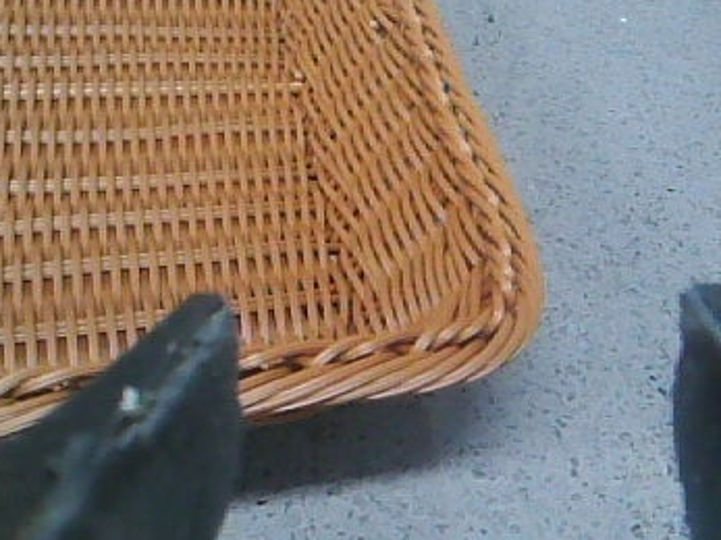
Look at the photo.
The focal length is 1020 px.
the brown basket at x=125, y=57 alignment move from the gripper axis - left by 118 mm / down by 39 mm
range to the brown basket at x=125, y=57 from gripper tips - 294 mm
